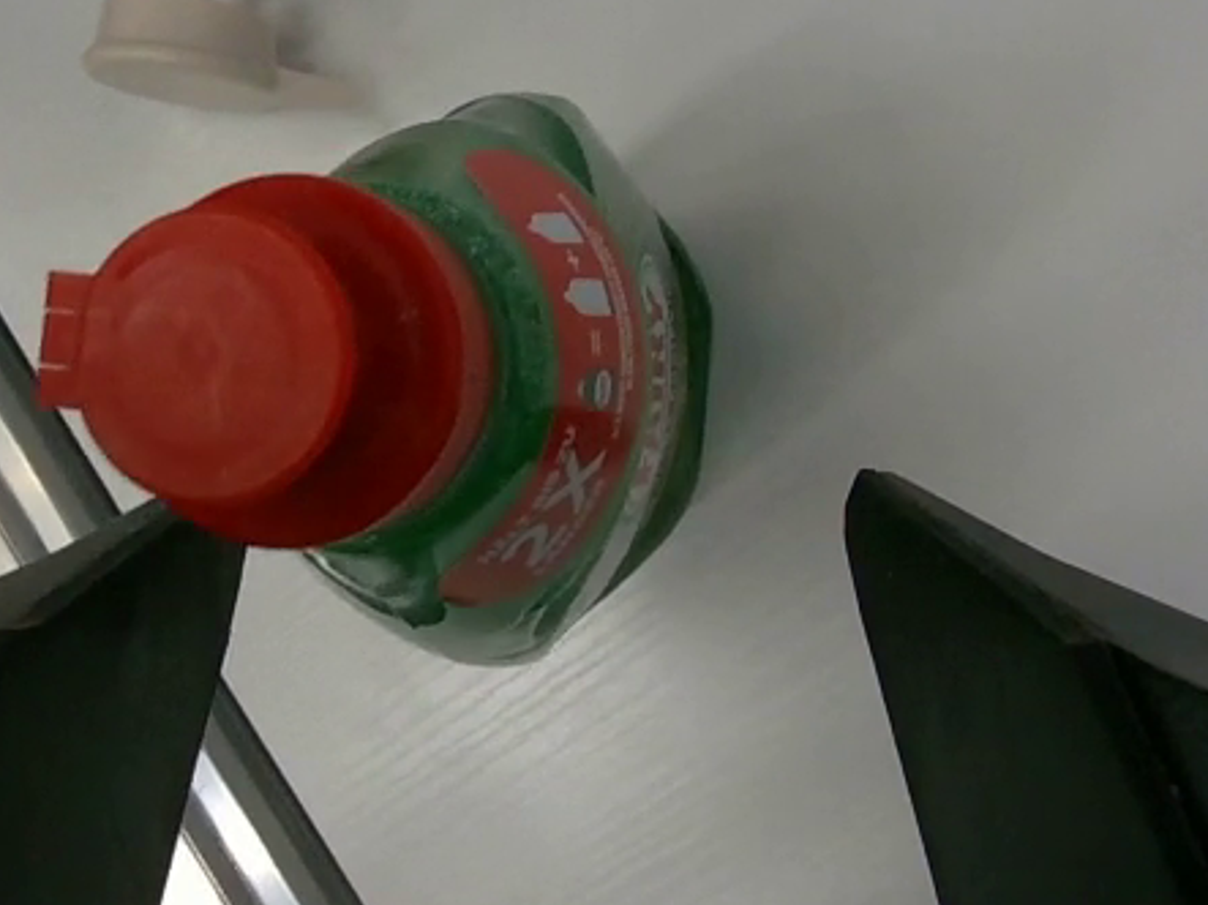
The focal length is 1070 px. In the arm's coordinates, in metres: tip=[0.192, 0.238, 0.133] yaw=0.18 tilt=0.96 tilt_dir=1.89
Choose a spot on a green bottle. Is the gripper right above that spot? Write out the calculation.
Green bottle: pixel (489, 429)
Where the gripper would land: (541, 496)
Gap right in the image ≈ 0.007 m (measured parallel to the ground, though from here the point appears left of the landing spot)
Gap up in the image ≈ 0.009 m
Image right, in the arm's axes = (cos(yaw), sin(yaw)) = (cos(0.18), sin(0.18)) = (0.984, 0.179)
Image up, in the arm's axes = (-sin(yaw), cos(yaw)) = (-0.179, 0.984)
Move = gap right * image right + gap up * image up = 0.007 * (0.984, 0.179) + 0.009 * (-0.179, 0.984) = (0.005, 0.010) m
Target = tip + move = (0.192, 0.238) + (0.005, 0.010) = (0.197, 0.248) m
Length of the move = sqrt(0.005^2 + 0.010^2) = 0.011 m
Lined up (within 0.02 m)? 0.011 < 0.02, so yes
